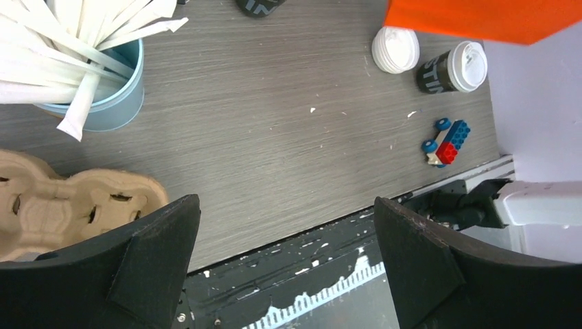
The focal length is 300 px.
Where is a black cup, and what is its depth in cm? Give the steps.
Location: (433, 79)
Edge pixels: (432, 58), (438, 93)
Span in the image = √((438 − 432)² + (93 − 58)²) = 36 px
True span ≈ 6.7 cm
Depth = focal length × true span ÷ span in the image = 300 × 6.7 ÷ 36 = 55.8 cm
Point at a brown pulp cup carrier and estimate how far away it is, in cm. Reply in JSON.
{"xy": [59, 210], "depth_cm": 27.9}
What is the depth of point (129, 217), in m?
0.342
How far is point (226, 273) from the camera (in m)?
0.433
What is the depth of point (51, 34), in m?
0.233
